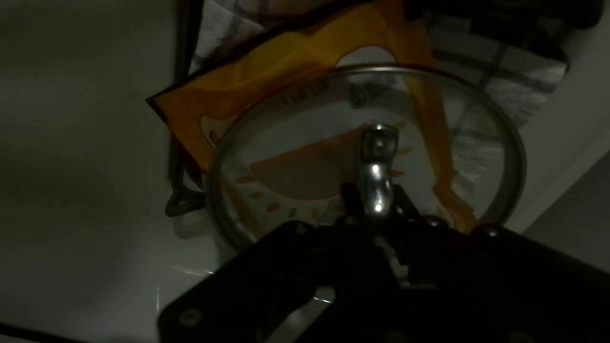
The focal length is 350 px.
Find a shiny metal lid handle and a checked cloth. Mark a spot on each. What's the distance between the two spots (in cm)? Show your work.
Shiny metal lid handle: pixel (376, 176), depth ≈ 16.0 cm
Checked cloth: pixel (519, 81), depth ≈ 17.5 cm
Gap across the image ≈ 8.9 cm
Depth gap = 17.5 - 16.0 = 1.5 cm
Total distance = √(gap across the image² + depth gap²) = √(8.9² + 1.5²) = 9.0 cm
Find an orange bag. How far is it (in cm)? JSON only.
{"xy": [281, 55], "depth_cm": 15.1}
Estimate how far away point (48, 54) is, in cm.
23.9
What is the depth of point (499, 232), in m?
0.12
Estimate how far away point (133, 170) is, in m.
0.30
